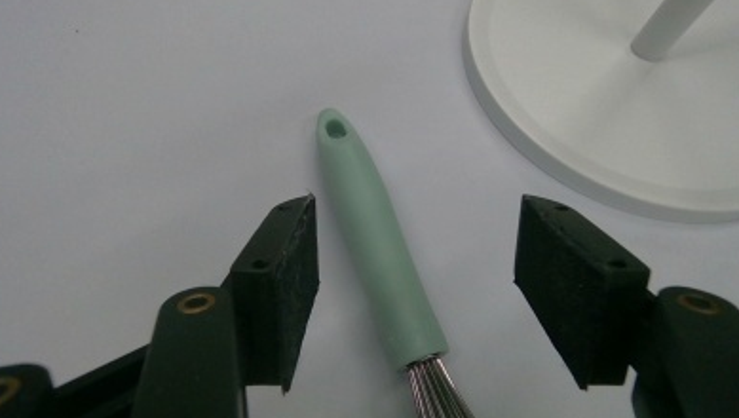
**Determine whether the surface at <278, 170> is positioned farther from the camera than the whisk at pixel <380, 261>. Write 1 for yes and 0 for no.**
1

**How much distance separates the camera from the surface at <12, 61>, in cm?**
22.5 centimeters

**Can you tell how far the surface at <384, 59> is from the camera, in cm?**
23.3 centimeters

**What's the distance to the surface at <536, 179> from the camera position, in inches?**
8.0 inches

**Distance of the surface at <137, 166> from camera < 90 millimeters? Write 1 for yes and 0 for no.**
0

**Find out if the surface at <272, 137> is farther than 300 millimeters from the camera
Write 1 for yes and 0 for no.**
0

